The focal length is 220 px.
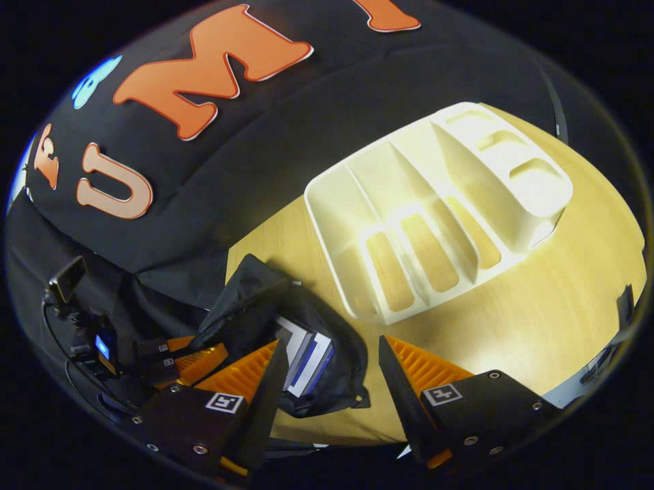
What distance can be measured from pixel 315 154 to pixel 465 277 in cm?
47.5

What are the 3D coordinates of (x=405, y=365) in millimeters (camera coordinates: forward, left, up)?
(96, -42, -72)

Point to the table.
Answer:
(533,306)

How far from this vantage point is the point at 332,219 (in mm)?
359

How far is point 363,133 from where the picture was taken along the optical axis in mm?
501

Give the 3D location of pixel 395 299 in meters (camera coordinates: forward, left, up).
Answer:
(0.345, -0.115, -0.103)

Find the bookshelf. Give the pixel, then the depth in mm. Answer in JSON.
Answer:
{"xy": [431, 203], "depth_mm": 378}

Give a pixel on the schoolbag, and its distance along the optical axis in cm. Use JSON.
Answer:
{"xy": [268, 306], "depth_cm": 37.0}

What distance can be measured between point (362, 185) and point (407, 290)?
0.684 feet

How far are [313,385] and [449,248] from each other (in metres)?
0.361

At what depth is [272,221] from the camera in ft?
2.307

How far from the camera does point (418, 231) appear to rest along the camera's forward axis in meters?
0.373

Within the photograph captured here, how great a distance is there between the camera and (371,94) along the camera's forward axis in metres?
0.392

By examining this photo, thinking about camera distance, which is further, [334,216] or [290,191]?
[290,191]

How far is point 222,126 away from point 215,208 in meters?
0.300

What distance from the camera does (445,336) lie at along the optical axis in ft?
0.882

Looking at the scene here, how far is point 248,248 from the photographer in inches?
28.12

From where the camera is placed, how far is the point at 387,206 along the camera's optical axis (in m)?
0.391

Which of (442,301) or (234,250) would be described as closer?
(442,301)

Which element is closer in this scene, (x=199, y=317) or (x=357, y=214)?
(x=357, y=214)
